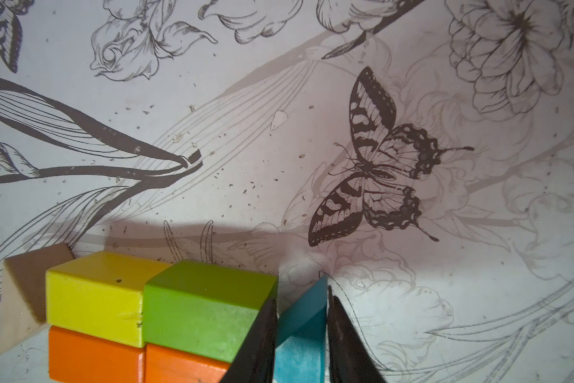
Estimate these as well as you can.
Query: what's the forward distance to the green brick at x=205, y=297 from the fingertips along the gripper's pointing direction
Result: 6 millimetres
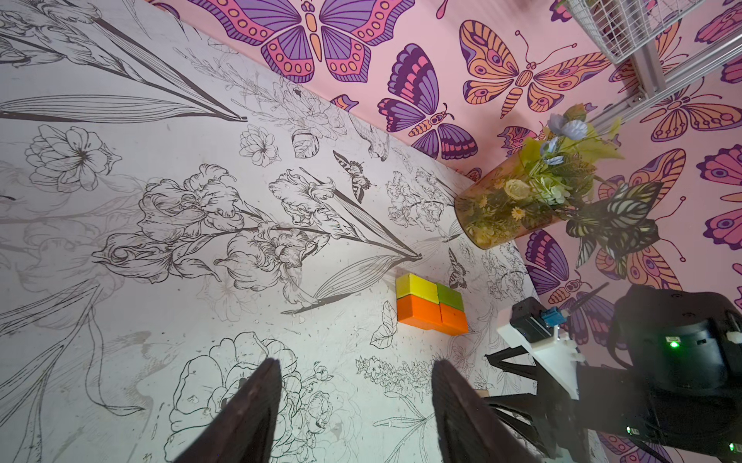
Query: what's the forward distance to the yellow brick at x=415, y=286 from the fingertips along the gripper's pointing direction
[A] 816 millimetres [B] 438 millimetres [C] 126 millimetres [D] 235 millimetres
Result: D
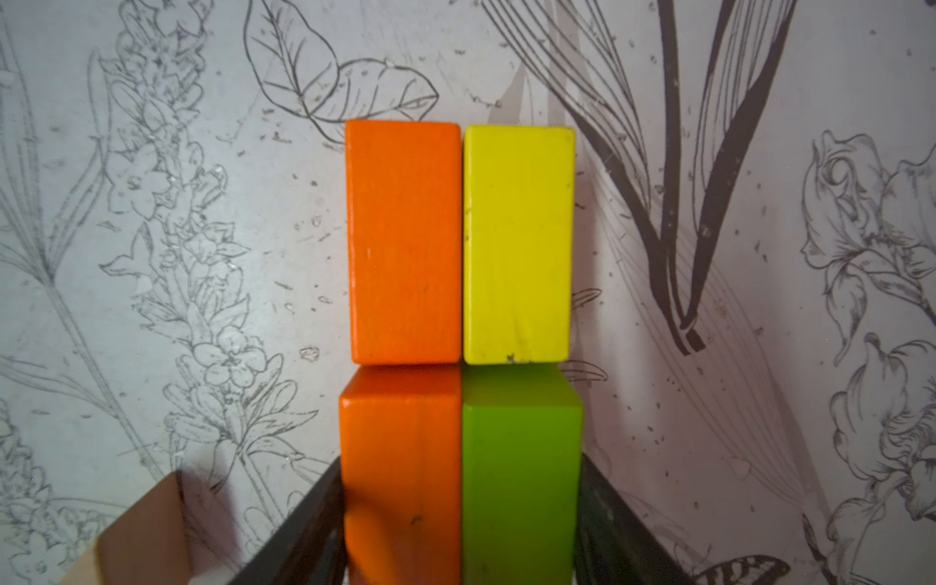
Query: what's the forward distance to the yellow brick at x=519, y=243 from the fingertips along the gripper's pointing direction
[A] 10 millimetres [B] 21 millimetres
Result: B
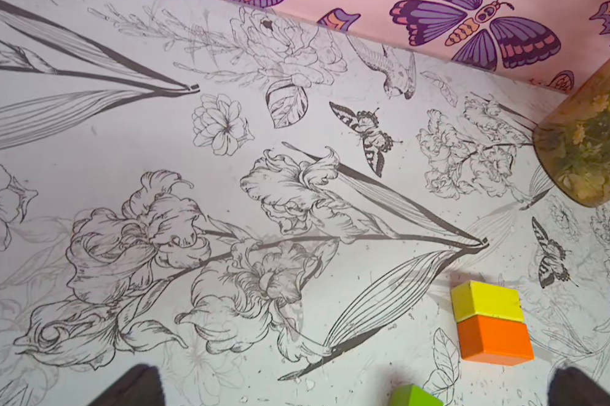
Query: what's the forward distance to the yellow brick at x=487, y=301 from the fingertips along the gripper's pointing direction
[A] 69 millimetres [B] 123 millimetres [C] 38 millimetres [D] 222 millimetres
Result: D
